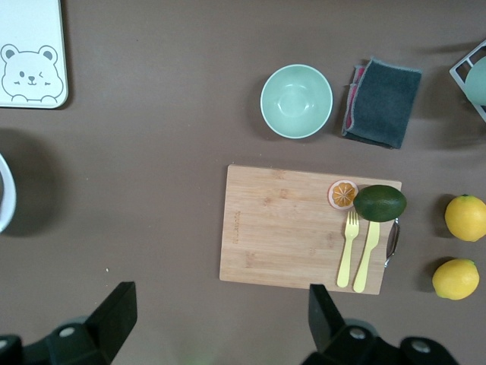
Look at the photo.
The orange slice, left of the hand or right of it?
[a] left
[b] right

[b]

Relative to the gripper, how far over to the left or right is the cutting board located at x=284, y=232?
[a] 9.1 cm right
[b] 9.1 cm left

[a]

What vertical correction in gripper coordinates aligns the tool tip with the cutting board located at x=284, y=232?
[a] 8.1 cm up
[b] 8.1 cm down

[b]

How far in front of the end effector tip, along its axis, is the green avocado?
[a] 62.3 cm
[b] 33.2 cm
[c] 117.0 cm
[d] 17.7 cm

[b]

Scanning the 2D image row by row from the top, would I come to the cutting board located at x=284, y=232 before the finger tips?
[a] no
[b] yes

[b]

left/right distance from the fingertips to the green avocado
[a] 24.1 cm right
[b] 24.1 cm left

[a]

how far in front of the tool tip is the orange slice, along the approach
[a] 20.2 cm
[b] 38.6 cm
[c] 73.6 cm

[b]

